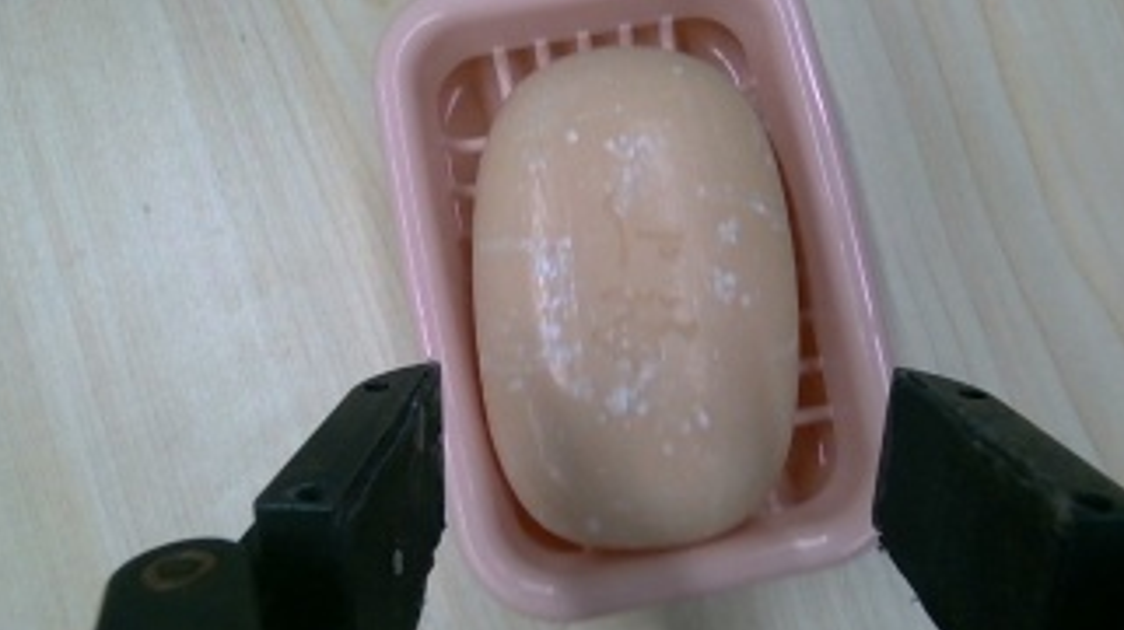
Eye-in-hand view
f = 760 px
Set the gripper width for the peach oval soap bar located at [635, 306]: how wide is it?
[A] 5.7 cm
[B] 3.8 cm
A
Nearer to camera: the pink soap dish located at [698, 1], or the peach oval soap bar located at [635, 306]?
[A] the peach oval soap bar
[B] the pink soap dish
A
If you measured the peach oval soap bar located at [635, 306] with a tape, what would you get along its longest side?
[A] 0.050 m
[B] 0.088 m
B
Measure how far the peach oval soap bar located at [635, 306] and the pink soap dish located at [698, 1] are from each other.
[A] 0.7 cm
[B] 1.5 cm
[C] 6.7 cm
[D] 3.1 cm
C
